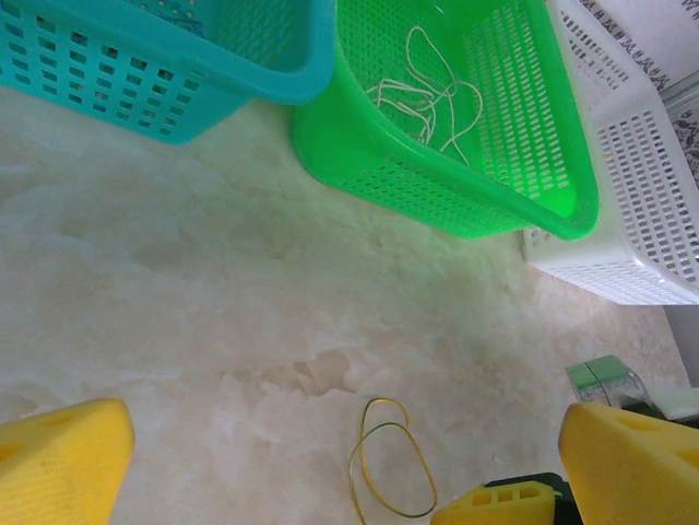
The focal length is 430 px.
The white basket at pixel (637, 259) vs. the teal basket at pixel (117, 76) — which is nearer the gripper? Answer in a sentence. Closer one's the teal basket.
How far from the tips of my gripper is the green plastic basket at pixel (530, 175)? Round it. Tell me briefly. roughly 35 centimetres
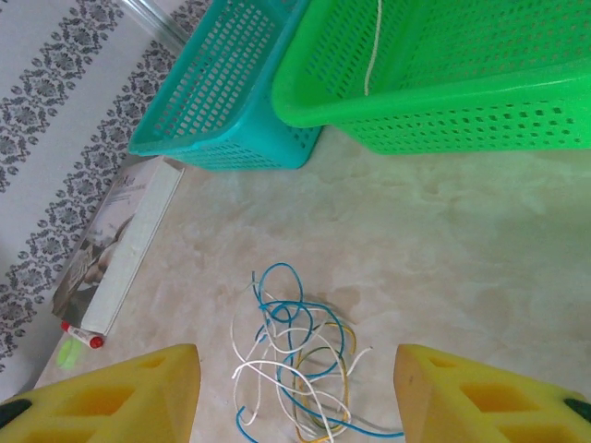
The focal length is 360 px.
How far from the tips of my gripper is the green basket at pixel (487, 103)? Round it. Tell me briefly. roughly 14 centimetres
